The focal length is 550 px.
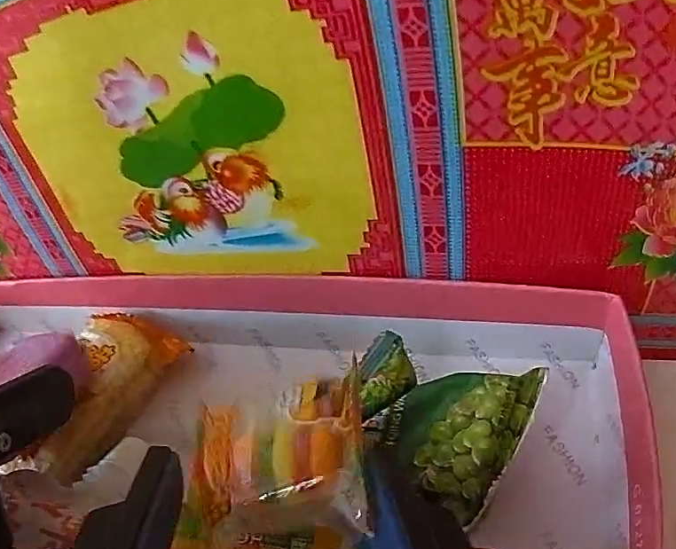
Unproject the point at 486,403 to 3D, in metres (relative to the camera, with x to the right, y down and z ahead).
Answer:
(0.040, 0.033, 0.137)

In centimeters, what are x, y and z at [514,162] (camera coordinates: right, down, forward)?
(4.8, -3.0, 14.0)

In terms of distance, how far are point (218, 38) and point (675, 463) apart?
18.7 centimetres

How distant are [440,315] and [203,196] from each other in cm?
8.6

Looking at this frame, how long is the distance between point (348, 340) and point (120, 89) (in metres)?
0.114

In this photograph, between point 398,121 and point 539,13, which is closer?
point 539,13

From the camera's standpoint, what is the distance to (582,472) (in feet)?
0.487

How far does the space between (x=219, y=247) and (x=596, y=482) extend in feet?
0.479

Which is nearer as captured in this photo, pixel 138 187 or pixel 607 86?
pixel 607 86

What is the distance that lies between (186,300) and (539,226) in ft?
0.421

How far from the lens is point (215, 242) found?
18.3cm

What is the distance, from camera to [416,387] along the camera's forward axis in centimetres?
14.8

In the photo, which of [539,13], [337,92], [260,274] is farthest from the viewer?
[260,274]

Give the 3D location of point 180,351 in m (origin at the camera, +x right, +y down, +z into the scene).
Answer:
(-0.058, 0.029, 0.196)

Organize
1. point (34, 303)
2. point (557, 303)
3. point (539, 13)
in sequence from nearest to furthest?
point (539, 13) → point (557, 303) → point (34, 303)

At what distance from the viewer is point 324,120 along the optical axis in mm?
142

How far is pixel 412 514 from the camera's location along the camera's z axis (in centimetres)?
8.5

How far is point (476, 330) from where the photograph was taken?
0.586 feet

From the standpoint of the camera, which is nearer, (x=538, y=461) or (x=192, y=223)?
(x=538, y=461)

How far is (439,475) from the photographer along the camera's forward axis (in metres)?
0.131

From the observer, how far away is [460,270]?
17.2 cm

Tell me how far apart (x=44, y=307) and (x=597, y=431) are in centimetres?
22.8

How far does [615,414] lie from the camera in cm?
14.8
